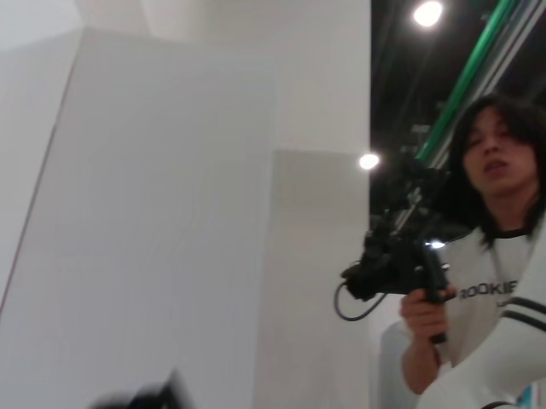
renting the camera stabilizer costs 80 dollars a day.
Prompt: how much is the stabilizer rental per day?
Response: it's 80 dollars a day.

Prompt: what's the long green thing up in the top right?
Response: a green pipe or beam

Prompt: Compared with the surface at (32, 259), is the person located at (486, 256) farther from the camera? Reply YES or NO.
Response: YES

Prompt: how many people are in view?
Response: one

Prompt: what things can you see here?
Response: a person, a camera rig, white wall panels, ceiling lights, a green beam, a white curved part with dark bands

Prompt: Is the surface at (316, 167) less than 1 m away from where the picture was taken? Reply YES or NO.
Response: NO

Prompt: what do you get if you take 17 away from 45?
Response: 45 minus 17 is 28.

